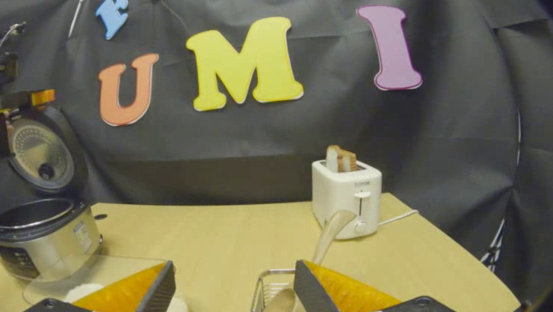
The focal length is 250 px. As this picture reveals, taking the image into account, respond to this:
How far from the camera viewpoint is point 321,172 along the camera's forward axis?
57.2 cm

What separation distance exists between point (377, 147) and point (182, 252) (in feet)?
2.06

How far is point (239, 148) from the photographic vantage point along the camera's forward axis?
767 mm

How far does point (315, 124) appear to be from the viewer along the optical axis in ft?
2.36

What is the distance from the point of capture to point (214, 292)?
343 mm

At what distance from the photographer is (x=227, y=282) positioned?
376 millimetres

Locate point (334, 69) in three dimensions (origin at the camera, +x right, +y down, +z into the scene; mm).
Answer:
(180, -291, 683)

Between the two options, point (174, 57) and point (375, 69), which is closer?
point (375, 69)

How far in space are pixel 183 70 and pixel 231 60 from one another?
18.7 centimetres

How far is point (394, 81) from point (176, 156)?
75.6 cm

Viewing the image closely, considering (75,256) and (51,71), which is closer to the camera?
(75,256)

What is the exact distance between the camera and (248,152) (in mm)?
762

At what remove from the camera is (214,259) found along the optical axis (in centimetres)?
45.9

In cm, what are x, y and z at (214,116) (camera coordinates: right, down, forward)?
(-19.7, -15.0, 77.6)

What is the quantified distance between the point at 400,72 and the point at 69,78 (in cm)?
141.5

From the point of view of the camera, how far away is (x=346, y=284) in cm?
10.4

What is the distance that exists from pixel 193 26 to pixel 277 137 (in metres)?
0.56

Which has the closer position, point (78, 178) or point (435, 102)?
point (78, 178)

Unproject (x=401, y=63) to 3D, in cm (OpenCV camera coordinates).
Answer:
(38.7, -31.6, 62.6)

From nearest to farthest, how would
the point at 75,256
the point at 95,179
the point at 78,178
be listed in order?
the point at 75,256 < the point at 78,178 < the point at 95,179

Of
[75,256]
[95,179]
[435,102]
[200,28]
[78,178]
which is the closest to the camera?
[75,256]

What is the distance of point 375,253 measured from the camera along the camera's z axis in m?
0.44

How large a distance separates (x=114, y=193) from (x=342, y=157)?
2.991ft
